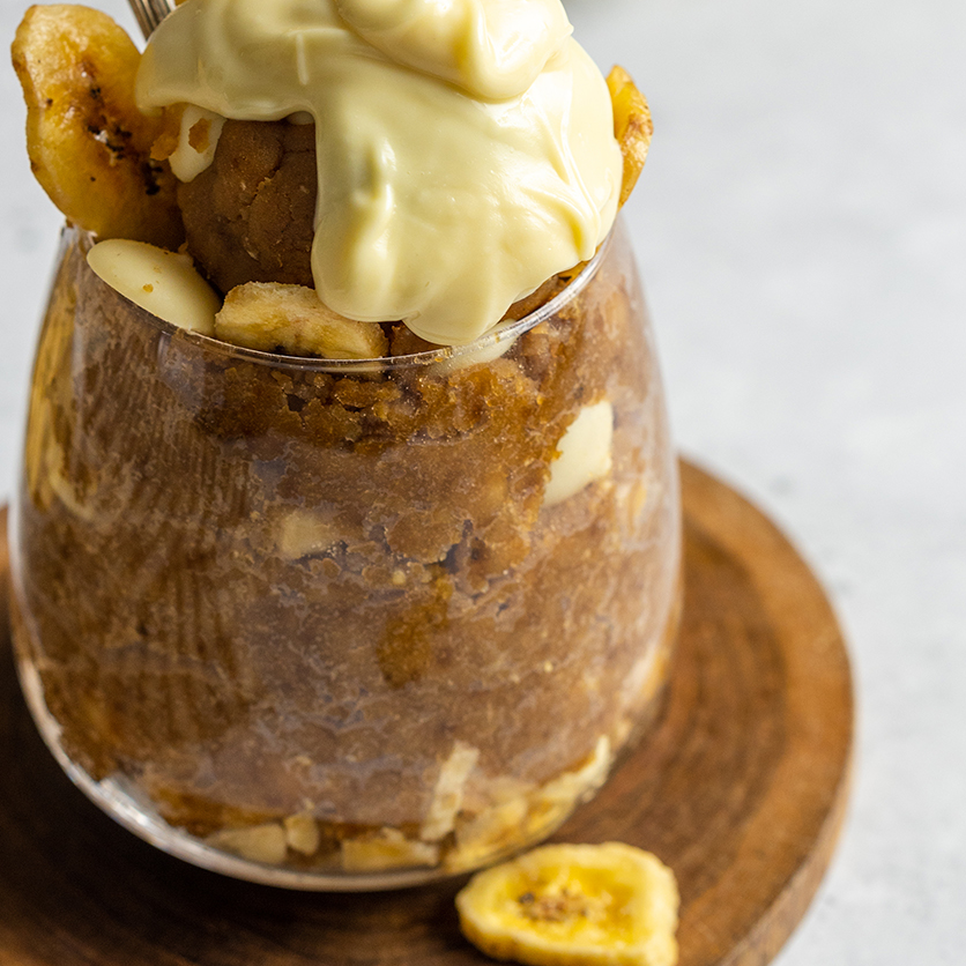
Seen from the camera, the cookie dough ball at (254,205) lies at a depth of 32.4 cm.
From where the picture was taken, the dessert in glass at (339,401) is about 32.4 cm away.
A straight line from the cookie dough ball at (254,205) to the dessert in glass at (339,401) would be 2.3 cm long.
